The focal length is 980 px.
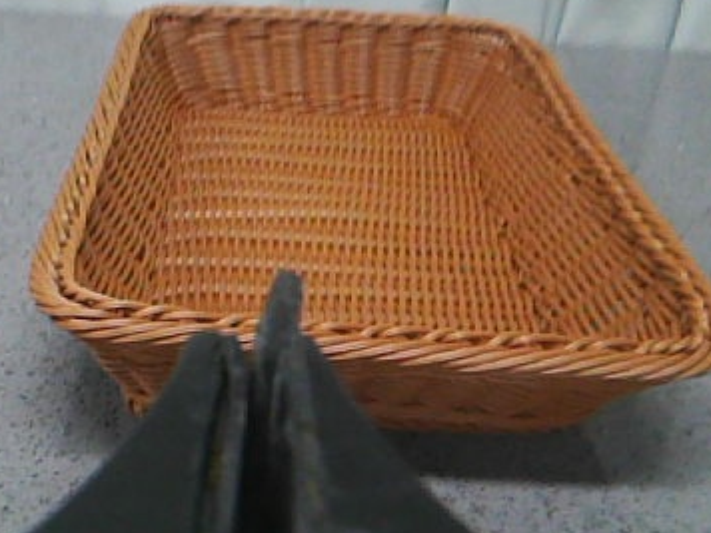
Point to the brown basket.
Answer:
[222,318]

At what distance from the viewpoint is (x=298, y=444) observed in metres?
0.09

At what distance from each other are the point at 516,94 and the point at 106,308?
0.32m

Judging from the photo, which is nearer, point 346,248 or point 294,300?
point 294,300

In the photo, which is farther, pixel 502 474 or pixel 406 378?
pixel 502 474

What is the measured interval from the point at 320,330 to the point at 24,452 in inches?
4.72

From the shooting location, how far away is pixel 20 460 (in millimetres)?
346

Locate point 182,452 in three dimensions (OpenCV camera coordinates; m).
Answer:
(-0.015, 0.016, 0.087)

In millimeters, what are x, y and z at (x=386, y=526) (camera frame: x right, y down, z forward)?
(2, 20, 78)

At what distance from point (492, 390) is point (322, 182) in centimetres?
21.0

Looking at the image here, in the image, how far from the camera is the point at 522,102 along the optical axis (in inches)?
21.39

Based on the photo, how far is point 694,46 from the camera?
826 millimetres

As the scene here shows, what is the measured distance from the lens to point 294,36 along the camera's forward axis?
0.59 m

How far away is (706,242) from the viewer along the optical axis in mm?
541

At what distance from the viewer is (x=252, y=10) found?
0.59m

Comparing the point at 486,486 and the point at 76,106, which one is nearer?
the point at 486,486

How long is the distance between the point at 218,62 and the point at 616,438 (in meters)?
0.33

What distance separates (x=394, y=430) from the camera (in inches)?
15.06
